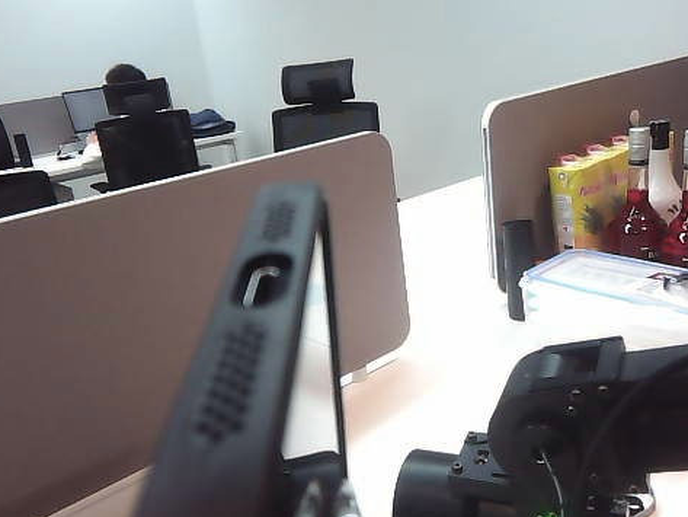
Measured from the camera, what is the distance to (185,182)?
0.737 m

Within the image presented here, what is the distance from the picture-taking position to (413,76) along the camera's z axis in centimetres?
335.0

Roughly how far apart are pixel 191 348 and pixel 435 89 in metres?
2.724

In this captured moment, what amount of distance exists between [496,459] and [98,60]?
16.018 ft

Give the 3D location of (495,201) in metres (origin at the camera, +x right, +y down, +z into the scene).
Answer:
(0.242, -0.091, 1.049)

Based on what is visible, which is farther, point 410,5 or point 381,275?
point 410,5

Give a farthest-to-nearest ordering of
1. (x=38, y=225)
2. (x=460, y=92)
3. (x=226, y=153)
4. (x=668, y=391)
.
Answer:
(x=226, y=153) → (x=460, y=92) → (x=38, y=225) → (x=668, y=391)

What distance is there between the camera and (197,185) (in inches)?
29.40

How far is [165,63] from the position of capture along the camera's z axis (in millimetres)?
4891

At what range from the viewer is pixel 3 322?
0.647 m

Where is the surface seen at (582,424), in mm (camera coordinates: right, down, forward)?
(108, 75, 297)

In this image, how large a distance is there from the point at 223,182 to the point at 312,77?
2009mm

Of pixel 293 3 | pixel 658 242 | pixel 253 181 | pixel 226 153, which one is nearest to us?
pixel 253 181

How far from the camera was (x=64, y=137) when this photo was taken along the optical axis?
12.947 ft

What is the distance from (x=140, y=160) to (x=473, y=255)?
247.9cm

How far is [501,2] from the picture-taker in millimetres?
2749

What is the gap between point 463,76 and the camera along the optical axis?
3.066 metres

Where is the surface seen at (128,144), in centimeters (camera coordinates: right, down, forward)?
(-109.2, -57.7, 340.1)

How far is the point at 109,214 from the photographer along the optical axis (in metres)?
0.692

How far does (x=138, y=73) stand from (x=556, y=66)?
2.187 m

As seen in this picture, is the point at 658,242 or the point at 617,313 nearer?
the point at 617,313

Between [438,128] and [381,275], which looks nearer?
[381,275]

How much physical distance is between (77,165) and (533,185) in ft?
9.628
